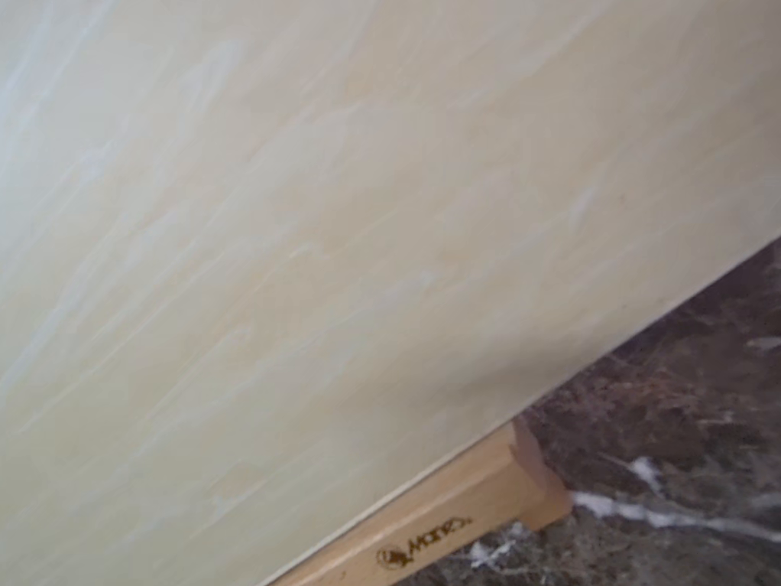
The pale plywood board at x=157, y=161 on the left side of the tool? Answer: Yep
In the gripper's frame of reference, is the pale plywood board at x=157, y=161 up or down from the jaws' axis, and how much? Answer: Up by 2.0 inches
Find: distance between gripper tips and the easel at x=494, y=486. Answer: 3.1 inches
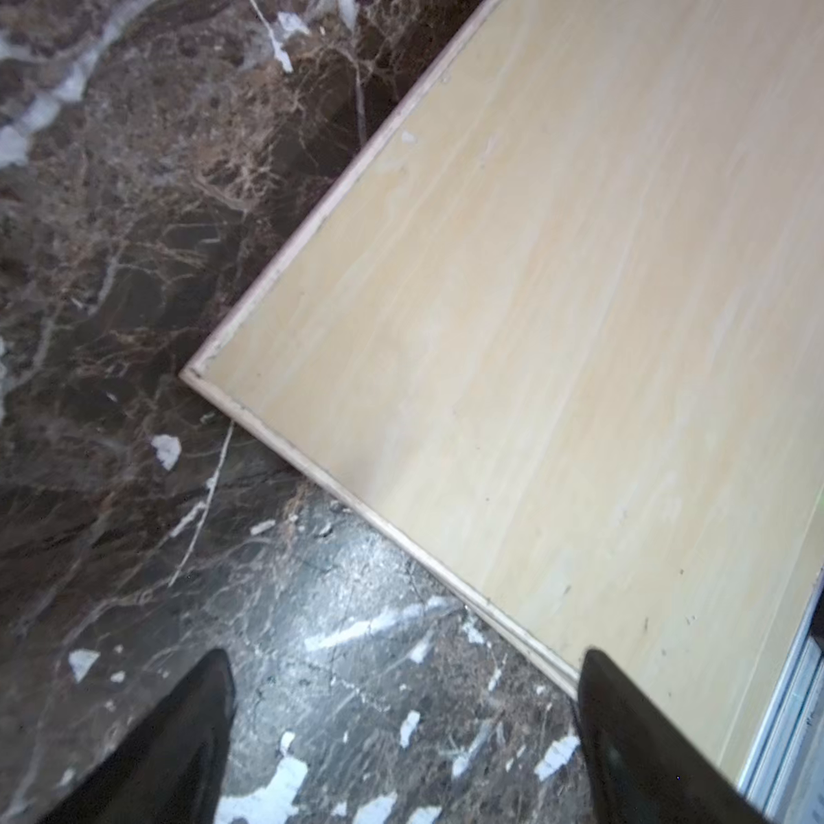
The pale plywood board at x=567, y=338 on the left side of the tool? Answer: Nope
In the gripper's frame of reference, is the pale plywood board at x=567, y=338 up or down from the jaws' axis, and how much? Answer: Up by 1.2 inches
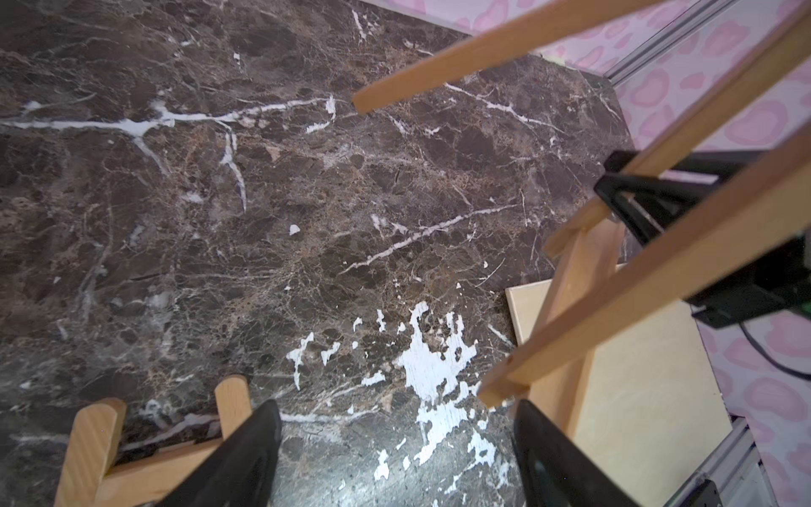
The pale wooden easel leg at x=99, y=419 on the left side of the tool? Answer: Yep
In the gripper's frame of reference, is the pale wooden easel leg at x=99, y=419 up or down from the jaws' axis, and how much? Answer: Down by 2.5 inches
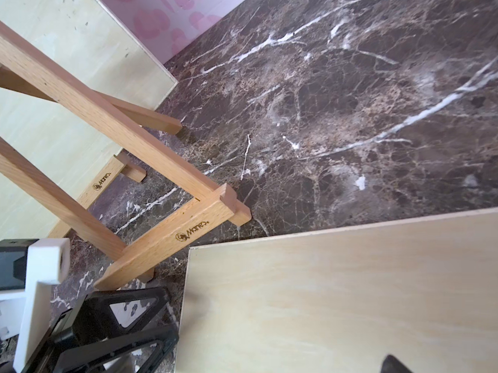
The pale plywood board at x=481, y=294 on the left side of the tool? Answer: Nope
